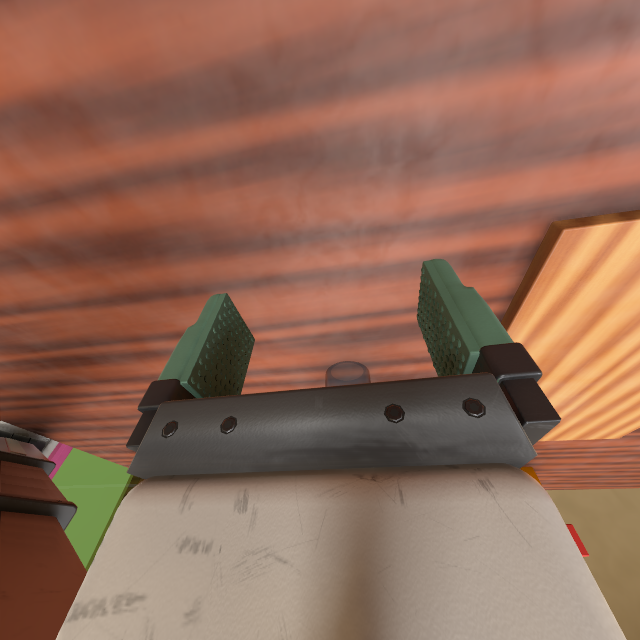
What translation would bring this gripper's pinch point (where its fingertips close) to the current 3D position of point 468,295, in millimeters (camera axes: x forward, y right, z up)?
(-42, 51, 1)

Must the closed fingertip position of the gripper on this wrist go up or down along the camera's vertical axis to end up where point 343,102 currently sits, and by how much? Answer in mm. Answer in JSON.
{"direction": "up", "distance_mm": 130}

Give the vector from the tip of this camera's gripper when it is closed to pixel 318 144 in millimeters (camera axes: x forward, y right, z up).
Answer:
(40, -4, 115)

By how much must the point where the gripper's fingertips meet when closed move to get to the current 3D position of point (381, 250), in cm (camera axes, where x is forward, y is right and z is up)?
(9.7, 5.4, 5.7)

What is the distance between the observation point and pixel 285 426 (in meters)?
0.063

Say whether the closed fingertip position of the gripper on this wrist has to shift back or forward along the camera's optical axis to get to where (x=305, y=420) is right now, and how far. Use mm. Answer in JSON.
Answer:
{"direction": "back", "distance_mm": 69}

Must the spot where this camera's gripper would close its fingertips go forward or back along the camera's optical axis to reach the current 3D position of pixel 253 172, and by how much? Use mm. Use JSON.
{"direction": "forward", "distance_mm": 53}

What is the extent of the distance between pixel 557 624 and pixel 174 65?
0.252 meters

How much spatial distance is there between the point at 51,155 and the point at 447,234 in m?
0.312

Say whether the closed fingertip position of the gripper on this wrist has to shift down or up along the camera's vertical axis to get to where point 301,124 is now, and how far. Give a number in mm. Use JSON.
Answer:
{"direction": "up", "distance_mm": 123}

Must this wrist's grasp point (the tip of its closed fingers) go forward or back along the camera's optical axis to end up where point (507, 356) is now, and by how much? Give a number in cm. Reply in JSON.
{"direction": "back", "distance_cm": 6.2}

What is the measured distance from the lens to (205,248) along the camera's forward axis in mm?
230

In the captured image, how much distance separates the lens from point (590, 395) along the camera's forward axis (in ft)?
1.246

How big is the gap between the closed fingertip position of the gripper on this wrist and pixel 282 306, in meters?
0.157

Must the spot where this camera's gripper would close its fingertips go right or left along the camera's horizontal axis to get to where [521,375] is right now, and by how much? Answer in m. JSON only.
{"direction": "right", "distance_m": 0.050}

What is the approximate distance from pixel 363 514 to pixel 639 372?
20.20 inches

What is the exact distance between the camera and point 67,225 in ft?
0.710

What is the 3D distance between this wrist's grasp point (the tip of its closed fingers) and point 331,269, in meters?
0.121

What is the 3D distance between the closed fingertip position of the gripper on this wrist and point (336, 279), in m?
0.127

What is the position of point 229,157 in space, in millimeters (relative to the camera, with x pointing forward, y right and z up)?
(178, -65, 117)
